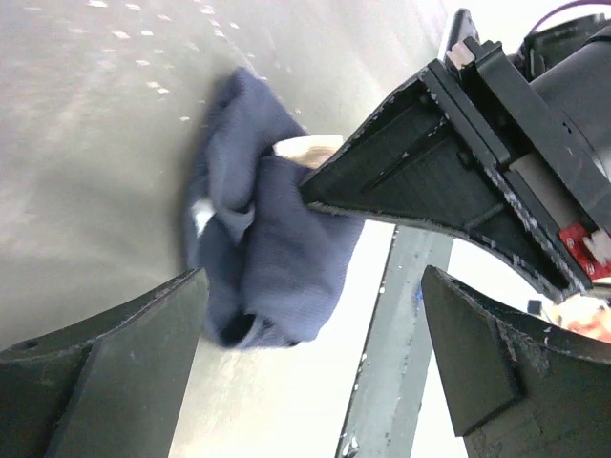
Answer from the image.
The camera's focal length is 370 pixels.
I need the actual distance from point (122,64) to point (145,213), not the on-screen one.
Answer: Between point (122,64) and point (145,213), the distance is 5.9 cm.
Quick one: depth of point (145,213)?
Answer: Point (145,213) is at a depth of 15.5 cm.
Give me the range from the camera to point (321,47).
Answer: Along the camera's viewing axis, point (321,47) is 23.6 cm out.
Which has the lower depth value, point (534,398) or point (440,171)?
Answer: Between point (534,398) and point (440,171), the one closer to the camera is point (534,398).
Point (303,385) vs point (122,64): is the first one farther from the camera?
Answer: Yes
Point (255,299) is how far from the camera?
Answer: Point (255,299) lies at roughly 17.3 cm from the camera.
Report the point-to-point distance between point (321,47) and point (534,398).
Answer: The direct distance between point (321,47) and point (534,398) works out to 22.4 cm.
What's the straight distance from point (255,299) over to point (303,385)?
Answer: Measured point to point, point (255,299) and point (303,385) are 9.2 cm apart.
